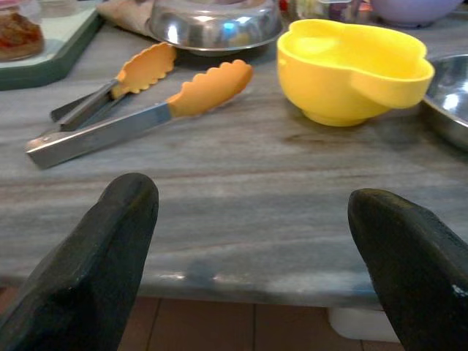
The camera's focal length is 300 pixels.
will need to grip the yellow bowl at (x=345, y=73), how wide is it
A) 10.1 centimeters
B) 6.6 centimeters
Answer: A
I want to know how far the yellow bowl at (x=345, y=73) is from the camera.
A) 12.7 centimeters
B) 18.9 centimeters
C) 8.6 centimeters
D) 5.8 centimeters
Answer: B
